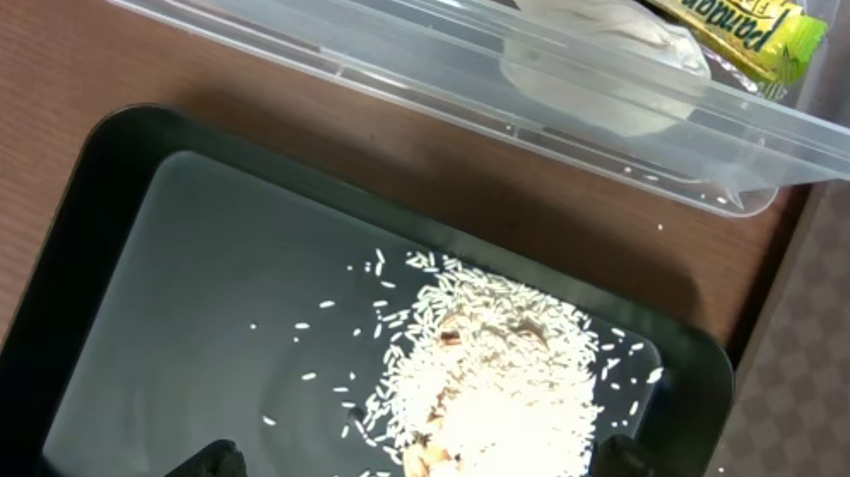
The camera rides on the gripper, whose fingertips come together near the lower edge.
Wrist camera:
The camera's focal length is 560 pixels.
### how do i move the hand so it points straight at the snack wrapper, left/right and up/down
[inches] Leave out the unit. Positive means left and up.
[-5.7, 2.5]

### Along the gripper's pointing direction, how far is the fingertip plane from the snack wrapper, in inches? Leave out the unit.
7.7

